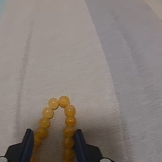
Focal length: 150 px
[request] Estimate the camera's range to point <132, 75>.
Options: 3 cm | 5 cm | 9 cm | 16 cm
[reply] 16 cm
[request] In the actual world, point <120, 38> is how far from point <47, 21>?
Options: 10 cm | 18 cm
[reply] 10 cm
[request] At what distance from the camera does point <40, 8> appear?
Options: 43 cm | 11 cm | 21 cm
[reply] 21 cm
